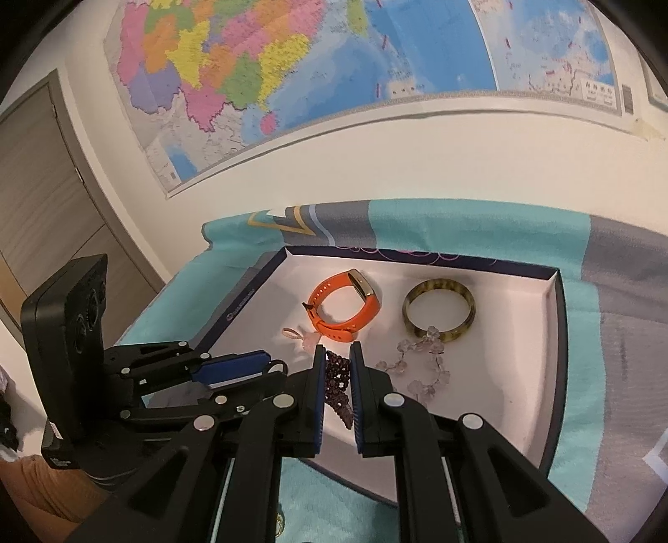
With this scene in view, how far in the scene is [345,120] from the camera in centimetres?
24.0

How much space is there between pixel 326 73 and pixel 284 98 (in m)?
0.069

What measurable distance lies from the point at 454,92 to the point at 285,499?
356 millimetres

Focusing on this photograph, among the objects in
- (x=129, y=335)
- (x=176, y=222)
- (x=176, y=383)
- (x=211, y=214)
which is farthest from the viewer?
(x=176, y=222)

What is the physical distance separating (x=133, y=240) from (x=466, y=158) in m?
1.506

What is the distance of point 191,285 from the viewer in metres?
0.415

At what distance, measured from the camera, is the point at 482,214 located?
0.220 metres

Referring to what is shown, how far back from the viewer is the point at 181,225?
2.232 ft

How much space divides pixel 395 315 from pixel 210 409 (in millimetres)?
160

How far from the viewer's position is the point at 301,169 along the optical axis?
0.322 metres

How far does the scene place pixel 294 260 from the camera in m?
0.319

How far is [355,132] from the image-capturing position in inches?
9.69

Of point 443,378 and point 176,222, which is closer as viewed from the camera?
point 443,378

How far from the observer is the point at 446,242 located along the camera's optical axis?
0.260 metres

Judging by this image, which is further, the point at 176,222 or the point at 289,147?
the point at 176,222

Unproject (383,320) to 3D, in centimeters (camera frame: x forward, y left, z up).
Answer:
(21.5, -4.1, -2.7)

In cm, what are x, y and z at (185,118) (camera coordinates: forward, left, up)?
(33.9, 28.2, 31.9)

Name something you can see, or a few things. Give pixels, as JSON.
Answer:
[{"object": "dark red beaded bracelet", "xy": [335, 386]}, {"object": "clear crystal bracelet", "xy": [418, 378]}]
